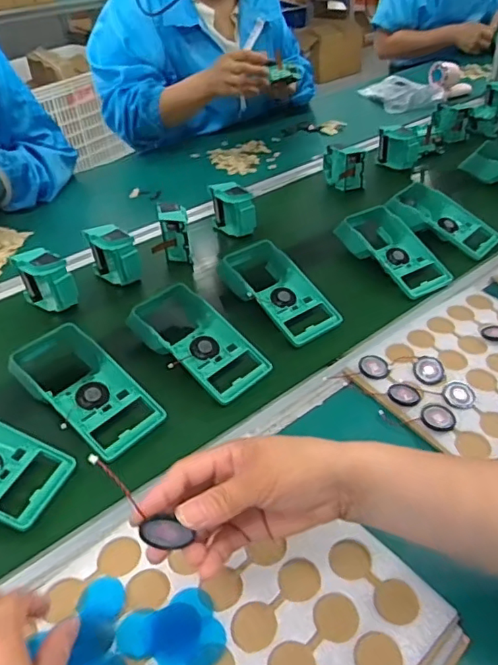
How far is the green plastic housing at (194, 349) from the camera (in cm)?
64.4
